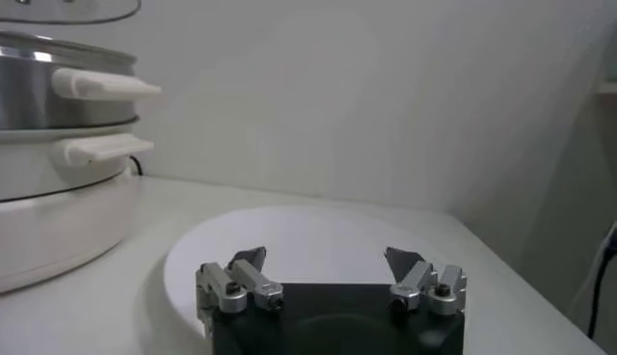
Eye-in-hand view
The z-distance from the camera to the white plate at (x=308, y=241) is 43.7 centimetres.
Relative to the camera, the steamer at (x=38, y=88) sits at a depth of 25.1 centimetres.
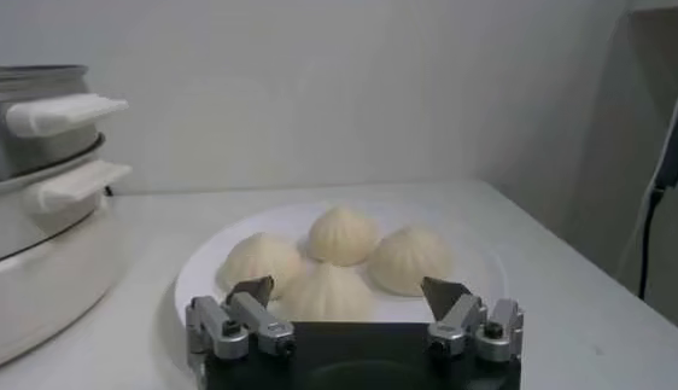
The z-distance from the camera to the white plate at (x=199, y=275) is 37.9 centimetres.
Relative to the camera, pixel (x=500, y=115) sits at a depth of 67.1 centimetres.
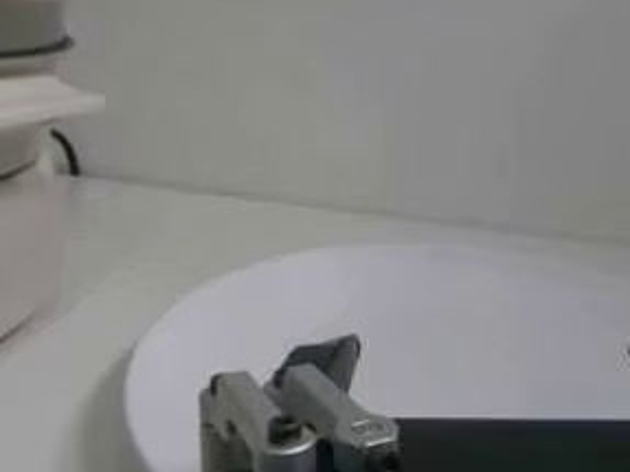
The z-distance from the camera to the white plate at (x=415, y=304) is 44.7 centimetres.
Relative to the camera, pixel (x=135, y=402) sits at a depth of 30.9 centimetres.
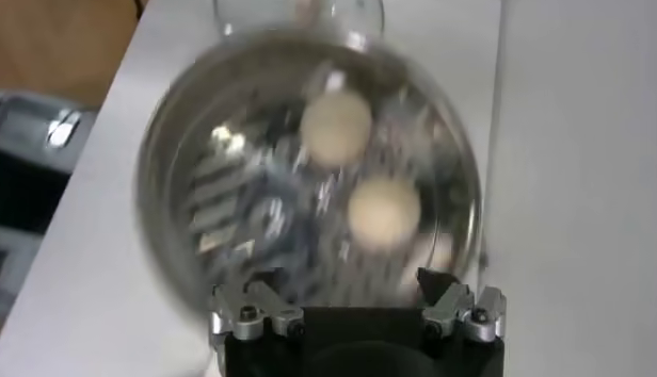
The z-distance from the camera to pixel (x=139, y=118) is 49.6 centimetres.
Relative to the camera, pixel (x=558, y=50) sits at a depth of 51.4 centimetres.
